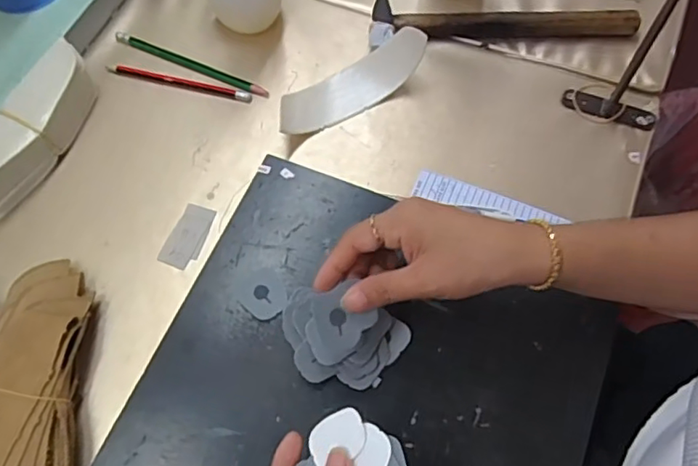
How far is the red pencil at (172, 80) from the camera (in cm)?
55.5
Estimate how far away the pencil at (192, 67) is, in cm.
56.5
